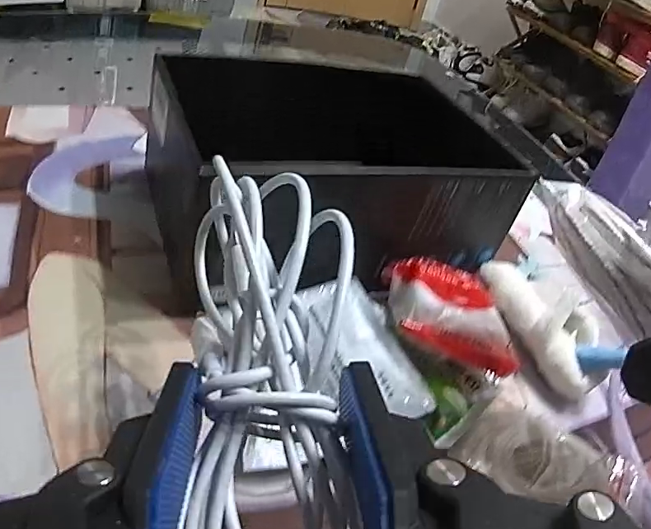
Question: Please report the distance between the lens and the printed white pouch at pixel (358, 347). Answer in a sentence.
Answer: The camera is separated from the printed white pouch at pixel (358, 347) by 18.5 cm.

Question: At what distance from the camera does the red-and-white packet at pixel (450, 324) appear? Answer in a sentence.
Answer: The distance from the camera to the red-and-white packet at pixel (450, 324) is 19.5 cm.

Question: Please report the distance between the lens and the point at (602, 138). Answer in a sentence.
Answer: The z-distance from the camera to the point at (602, 138) is 140.1 cm.

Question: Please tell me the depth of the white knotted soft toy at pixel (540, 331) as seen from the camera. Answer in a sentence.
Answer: Relative to the camera, the white knotted soft toy at pixel (540, 331) sits at a depth of 23.7 cm.

